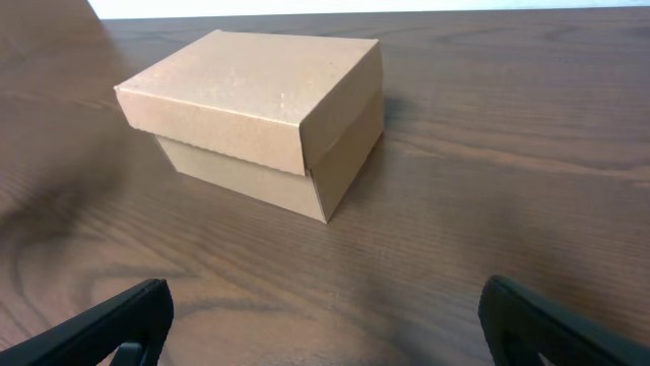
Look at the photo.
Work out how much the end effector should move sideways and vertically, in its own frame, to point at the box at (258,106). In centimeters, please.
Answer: 4.5 left and 2.4 up
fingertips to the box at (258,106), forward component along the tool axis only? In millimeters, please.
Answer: 157
